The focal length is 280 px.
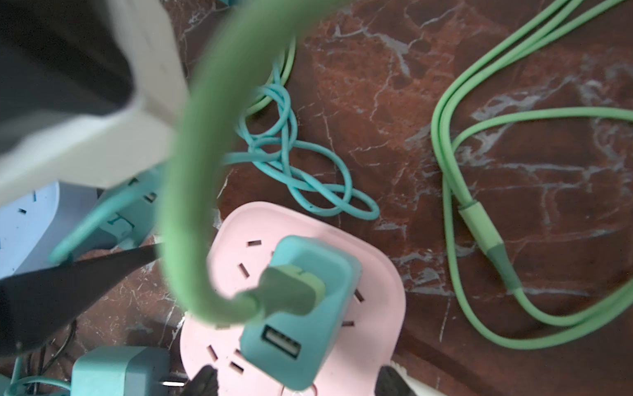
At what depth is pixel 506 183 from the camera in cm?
14.7

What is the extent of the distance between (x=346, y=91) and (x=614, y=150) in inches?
5.01

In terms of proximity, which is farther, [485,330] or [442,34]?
[442,34]

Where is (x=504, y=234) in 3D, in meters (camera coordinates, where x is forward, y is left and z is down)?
(0.144, -0.091, 0.017)

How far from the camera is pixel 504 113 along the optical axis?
0.151 metres

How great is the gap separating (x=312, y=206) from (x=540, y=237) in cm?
11.1

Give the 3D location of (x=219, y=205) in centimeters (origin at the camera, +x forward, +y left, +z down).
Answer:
(17.4, 6.3, 0.5)

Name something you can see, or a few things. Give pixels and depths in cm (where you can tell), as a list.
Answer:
- teal charger plug (302,313)
- green USB cable (199,142)
- pink power strip (374,296): 12.2 cm

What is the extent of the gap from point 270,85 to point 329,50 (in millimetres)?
40

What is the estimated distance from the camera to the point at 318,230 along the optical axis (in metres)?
0.130

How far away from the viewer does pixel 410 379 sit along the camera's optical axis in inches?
5.14

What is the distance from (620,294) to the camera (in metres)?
0.128

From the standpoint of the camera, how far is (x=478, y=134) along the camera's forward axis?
15.2 centimetres

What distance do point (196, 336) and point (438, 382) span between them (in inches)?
4.90

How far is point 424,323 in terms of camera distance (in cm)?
14.4

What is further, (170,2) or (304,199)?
(170,2)

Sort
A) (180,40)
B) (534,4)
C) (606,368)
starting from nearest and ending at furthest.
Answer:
1. (606,368)
2. (534,4)
3. (180,40)

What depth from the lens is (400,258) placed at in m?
0.151
